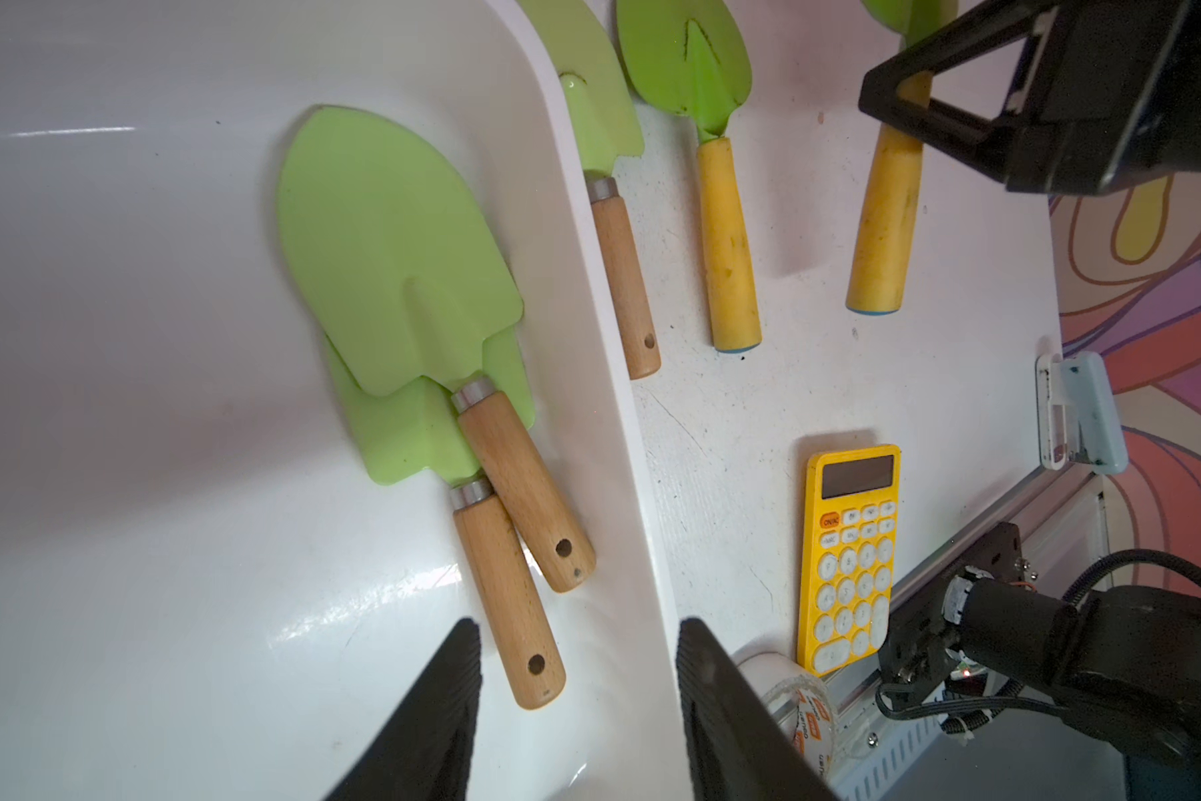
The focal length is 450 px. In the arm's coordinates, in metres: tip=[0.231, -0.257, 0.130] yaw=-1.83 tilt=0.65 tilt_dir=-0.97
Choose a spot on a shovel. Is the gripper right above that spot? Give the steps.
Shovel: pixel (679, 37)
Where the gripper would land: (473, 533)
Gap right in the picture ≈ 0.100 m
Gap up in the picture ≈ 0.216 m
Picture right, in the arm's axes = (cos(yaw), sin(yaw)) = (cos(-1.83), sin(-1.83)) = (-0.256, -0.967)
Picture up, in the arm's axes = (-sin(yaw), cos(yaw)) = (0.967, -0.256)
Move = gap right × picture right + gap up × picture up = 0.100 × (-0.256, -0.967) + 0.216 × (0.967, -0.256) = (0.183, -0.152) m
Target = tip + move = (0.231, -0.257) + (0.183, -0.152) = (0.414, -0.409) m
Length of the move = √(0.183² + (-0.152)²) = 0.238 m
Lined up (within 0.02 m)? 0.238 ≥ 0.02, so no
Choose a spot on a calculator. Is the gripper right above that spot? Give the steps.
Calculator: pixel (853, 479)
Where the gripper would land: (473, 533)
Gap right in the picture ≈ 0.241 m
Gap up in the picture ≈ 0.001 m
Picture right, in the arm's axes = (cos(yaw), sin(yaw)) = (cos(-1.83), sin(-1.83)) = (-0.256, -0.967)
Picture up, in the arm's axes = (-sin(yaw), cos(yaw)) = (0.967, -0.256)
Move = gap right × picture right + gap up × picture up = 0.241 × (-0.256, -0.967) + 0.001 × (0.967, -0.256) = (-0.061, -0.233) m
Target = tip + move = (0.231, -0.257) + (-0.061, -0.233) = (0.170, -0.490) m
Length of the move = √((-0.061)² + (-0.233)²) = 0.241 m
Lined up (within 0.02 m)? 0.241 ≥ 0.02, so no
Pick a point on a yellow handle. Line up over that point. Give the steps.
Yellow handle: pixel (728, 262)
Where the gripper would land: (473, 533)
Gap right in the picture ≈ 0.128 m
Gap up in the picture ≈ 0.115 m
Picture right, in the arm's axes = (cos(yaw), sin(yaw)) = (cos(-1.83), sin(-1.83)) = (-0.256, -0.967)
Picture up, in the arm's axes = (-sin(yaw), cos(yaw)) = (0.967, -0.256)
Move = gap right × picture right + gap up × picture up = 0.128 × (-0.256, -0.967) + 0.115 × (0.967, -0.256) = (0.078, -0.153) m
Target = tip + move = (0.231, -0.257) + (0.078, -0.153) = (0.309, -0.410) m
Length of the move = √(0.078² + (-0.153)²) = 0.172 m
Lined up already (within 0.02 m)? 0.172 ≥ 0.02, so no
